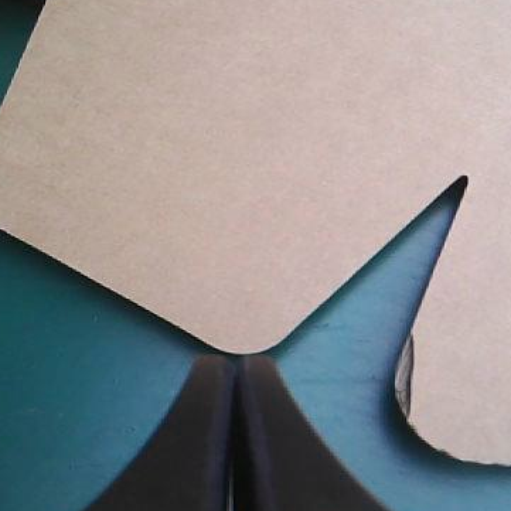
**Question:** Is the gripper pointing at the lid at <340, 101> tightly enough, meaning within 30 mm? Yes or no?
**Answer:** No.

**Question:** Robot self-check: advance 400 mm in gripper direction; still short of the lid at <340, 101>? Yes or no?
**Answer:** No.

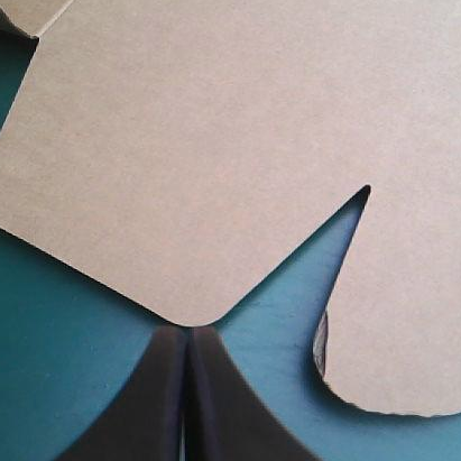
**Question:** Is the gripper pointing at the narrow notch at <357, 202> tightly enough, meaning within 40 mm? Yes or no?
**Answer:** No.

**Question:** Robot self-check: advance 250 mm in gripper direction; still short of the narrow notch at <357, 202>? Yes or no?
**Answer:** No.

